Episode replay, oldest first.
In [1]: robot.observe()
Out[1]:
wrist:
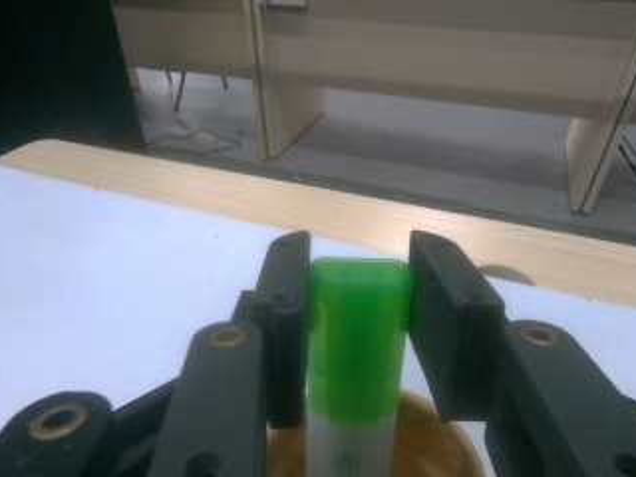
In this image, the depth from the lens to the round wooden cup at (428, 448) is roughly 5.1 inches.
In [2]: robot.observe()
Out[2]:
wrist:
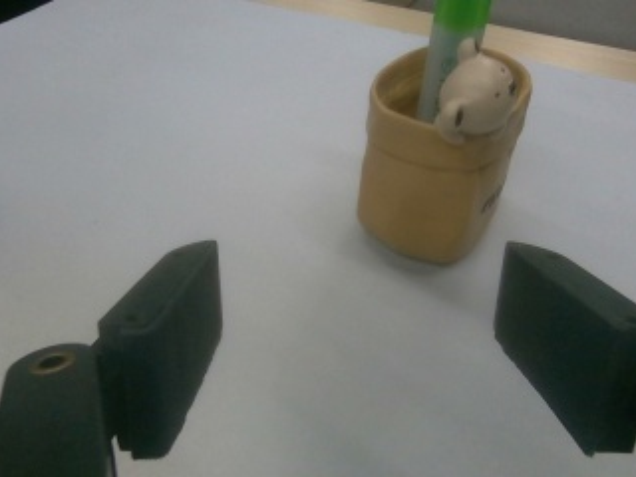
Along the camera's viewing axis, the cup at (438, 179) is 7.2 inches out.
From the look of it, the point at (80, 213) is 10.3 inches from the camera.
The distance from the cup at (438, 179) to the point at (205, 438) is 5.7 inches.
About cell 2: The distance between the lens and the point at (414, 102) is 8.7 inches.
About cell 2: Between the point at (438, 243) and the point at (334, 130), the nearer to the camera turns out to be the point at (438, 243).
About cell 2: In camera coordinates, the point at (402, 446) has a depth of 6.7 inches.
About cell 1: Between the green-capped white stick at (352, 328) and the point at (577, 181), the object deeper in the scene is the point at (577, 181).
